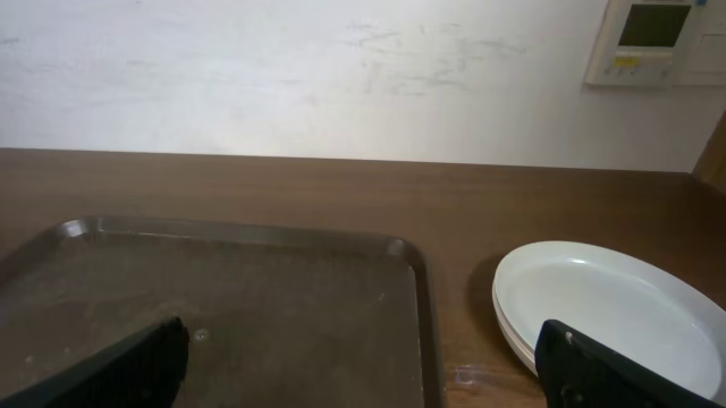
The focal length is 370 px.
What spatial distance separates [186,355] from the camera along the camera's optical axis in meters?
0.097

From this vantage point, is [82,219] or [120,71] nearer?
[82,219]

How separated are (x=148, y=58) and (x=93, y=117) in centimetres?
14.8

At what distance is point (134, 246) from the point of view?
396 mm

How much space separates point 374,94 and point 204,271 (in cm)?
36.5

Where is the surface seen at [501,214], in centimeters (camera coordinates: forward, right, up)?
(48.6, 18.8, -1.6)

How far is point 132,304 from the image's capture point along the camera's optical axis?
32.4 centimetres

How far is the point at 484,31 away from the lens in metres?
0.530

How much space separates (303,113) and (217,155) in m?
0.167

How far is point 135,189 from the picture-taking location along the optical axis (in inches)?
20.12

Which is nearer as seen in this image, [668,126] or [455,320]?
[455,320]

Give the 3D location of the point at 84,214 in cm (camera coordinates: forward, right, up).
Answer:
(45.2, -34.1, -1.5)

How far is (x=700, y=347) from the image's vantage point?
298 mm

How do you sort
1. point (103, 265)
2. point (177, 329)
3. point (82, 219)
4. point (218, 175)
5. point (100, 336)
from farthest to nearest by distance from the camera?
point (218, 175)
point (82, 219)
point (103, 265)
point (100, 336)
point (177, 329)

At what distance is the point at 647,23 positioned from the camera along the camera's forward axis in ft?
1.688

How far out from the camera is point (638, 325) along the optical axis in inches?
12.48

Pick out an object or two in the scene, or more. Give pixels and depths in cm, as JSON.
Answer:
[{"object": "large tray", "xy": [363, 363], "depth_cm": 27.8}]

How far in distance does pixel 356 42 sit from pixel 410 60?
84 mm
